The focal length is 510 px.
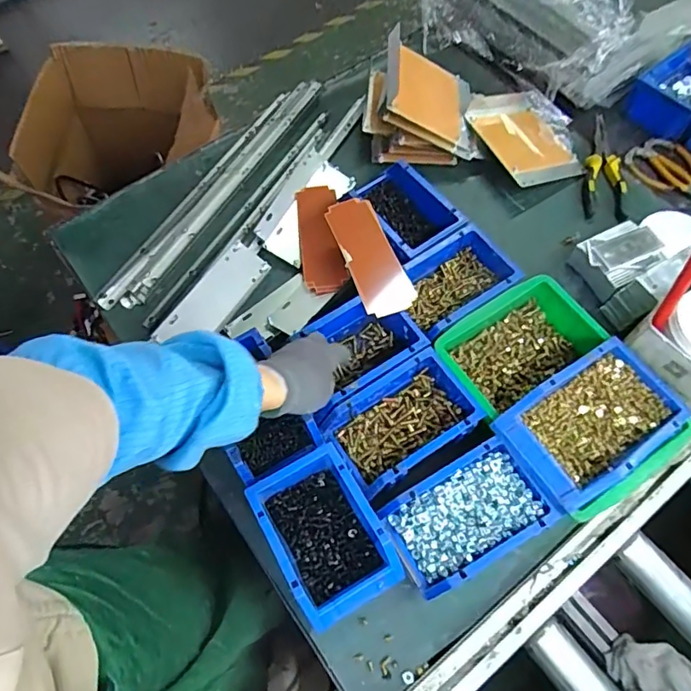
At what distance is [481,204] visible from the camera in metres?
0.767

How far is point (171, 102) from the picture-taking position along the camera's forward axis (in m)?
1.374

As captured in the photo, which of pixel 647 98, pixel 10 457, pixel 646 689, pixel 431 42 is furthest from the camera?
pixel 431 42

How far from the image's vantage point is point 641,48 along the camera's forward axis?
79.5cm

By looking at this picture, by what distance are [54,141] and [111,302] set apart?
3.223 feet

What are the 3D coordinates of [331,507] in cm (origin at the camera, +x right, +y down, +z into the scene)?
(-1.6, 18.0, 56.1)

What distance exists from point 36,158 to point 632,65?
1433mm

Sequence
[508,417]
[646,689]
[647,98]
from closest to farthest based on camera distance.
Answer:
[508,417], [646,689], [647,98]

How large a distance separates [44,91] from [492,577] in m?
1.523

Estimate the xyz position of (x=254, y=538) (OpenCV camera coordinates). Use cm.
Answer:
(-10.4, 22.0, 57.1)

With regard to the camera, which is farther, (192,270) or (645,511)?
(192,270)

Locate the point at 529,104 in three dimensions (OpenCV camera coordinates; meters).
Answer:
(0.289, -0.379, 0.810)

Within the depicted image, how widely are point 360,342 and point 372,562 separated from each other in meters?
0.267

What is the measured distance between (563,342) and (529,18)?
1.902 feet

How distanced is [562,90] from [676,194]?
232 millimetres

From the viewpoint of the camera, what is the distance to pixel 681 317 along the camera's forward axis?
560mm

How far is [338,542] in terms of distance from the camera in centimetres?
54.4

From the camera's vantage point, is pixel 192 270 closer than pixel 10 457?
No

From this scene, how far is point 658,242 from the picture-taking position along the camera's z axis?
0.671 m

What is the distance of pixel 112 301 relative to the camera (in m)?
0.685

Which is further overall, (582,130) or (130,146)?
(130,146)

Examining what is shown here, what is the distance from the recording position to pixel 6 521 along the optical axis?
185 millimetres

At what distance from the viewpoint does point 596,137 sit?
0.799 metres
